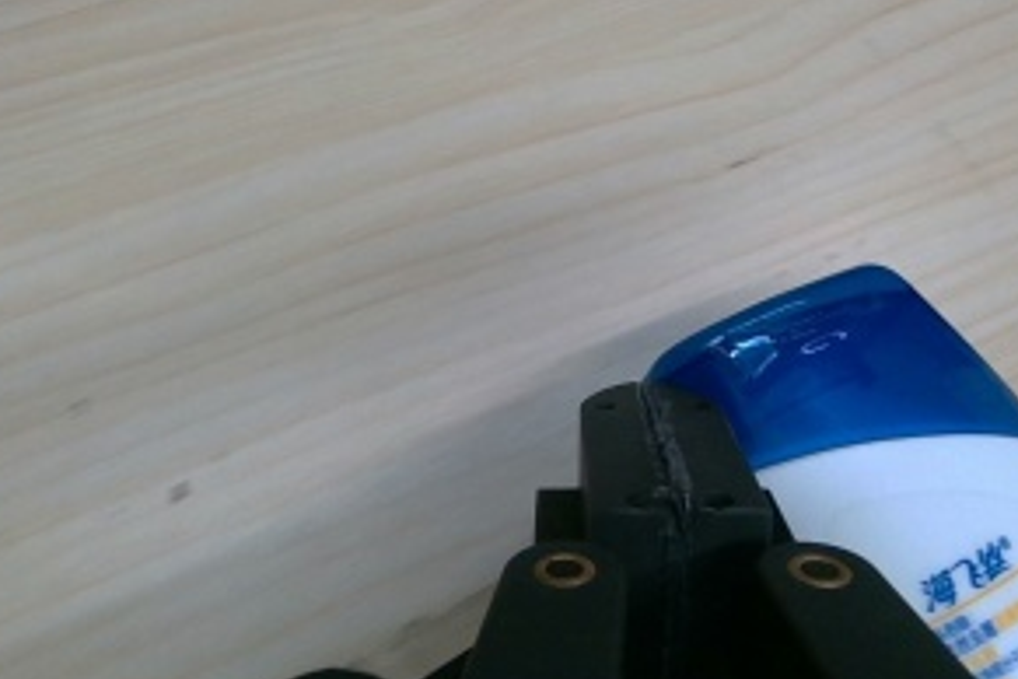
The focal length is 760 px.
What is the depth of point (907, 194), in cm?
15.5
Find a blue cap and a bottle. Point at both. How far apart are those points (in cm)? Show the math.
Blue cap: at (837, 369), depth ≈ 10.0 cm
Bottle: at (914, 470), depth ≈ 9.3 cm
Gap across the image ≈ 1.5 cm
Depth gap = 10.0 - 9.3 = 0.7 cm
Distance = √(gap across the image² + depth gap²) = √(1.5² + 0.7²) = 1.7 cm
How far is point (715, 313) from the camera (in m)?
0.141
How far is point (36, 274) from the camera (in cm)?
13.0
